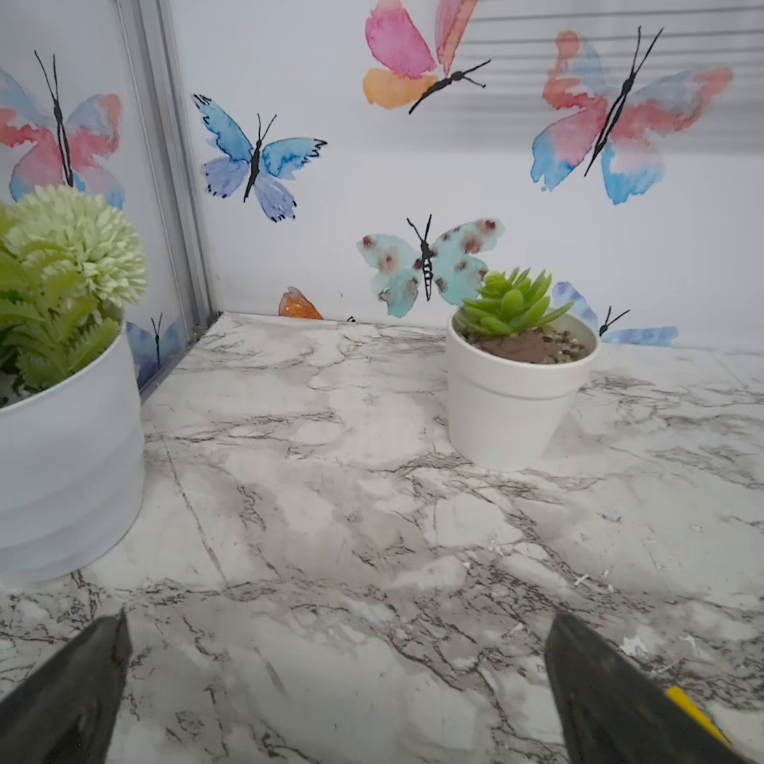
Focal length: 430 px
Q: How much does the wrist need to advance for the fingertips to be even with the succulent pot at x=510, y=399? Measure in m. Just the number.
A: 0.164
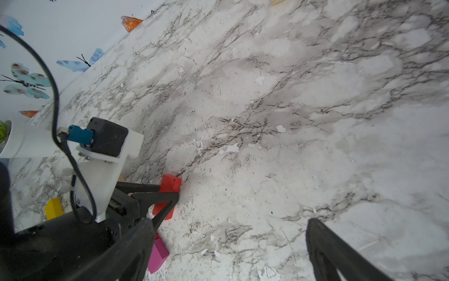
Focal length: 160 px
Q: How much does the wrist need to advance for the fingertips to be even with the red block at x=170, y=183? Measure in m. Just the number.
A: 0.126
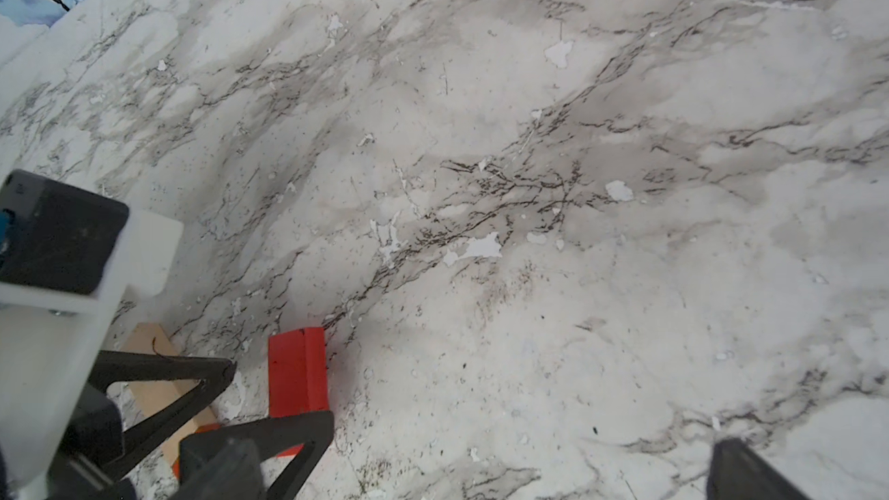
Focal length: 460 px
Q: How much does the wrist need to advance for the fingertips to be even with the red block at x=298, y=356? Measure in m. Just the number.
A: 0.129
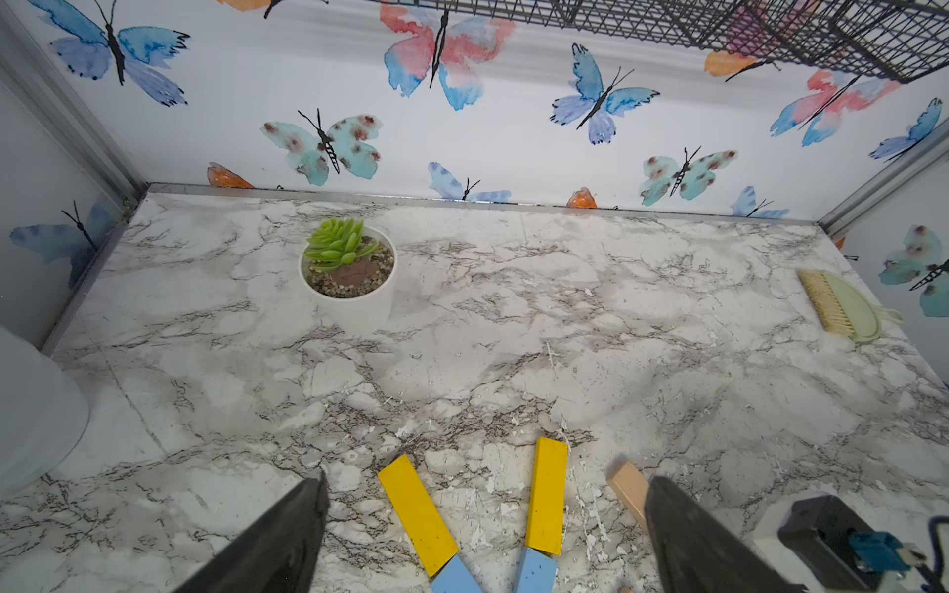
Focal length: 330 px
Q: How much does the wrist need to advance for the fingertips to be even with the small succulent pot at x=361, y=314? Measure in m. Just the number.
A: 0.228
